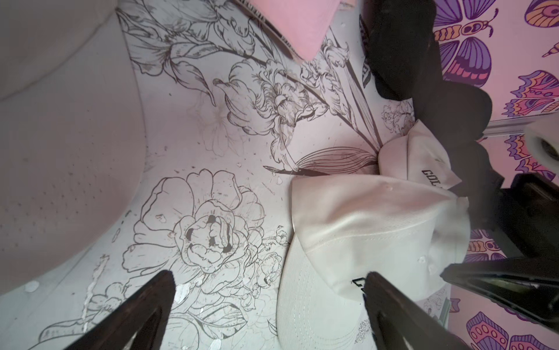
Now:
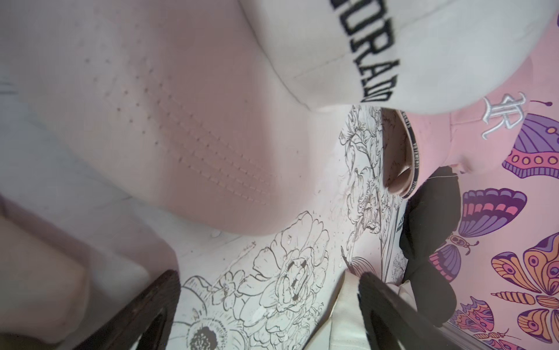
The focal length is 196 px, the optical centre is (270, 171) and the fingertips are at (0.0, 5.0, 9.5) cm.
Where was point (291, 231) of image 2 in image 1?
[155, 210]
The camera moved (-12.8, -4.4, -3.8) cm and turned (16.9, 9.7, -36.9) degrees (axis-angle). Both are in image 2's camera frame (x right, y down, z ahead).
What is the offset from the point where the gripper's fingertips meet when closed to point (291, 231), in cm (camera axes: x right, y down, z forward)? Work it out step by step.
Match in image 1: (155, 210)
Lens distortion: small
Corrected for the turn = (155, 210) rotated by (-16.9, -9.7, 36.9) degrees = (79, 173)
Parallax in x = 79 - 291 = -212 px
Pixels from centre = 79 - 270 = -191 px
Depth = (focal length * move right - pixels from centre * move ahead) / parallax = (196 * (-12.8) - (-191) * (-3.8)) / (-212) = (-2508.8 - 725.8) / (-212) = -3234.6 / (-212) = 15.3 cm
Right of the camera ~ 1.6 cm
Down from the camera ~ 4.4 cm
From the fingertips = (right, down, depth) - fingertips = (1.6, 4.4, 15.3) - (0.0, 5.0, 9.5) = (1.6, -0.6, 5.8) cm
Between the fingers? no
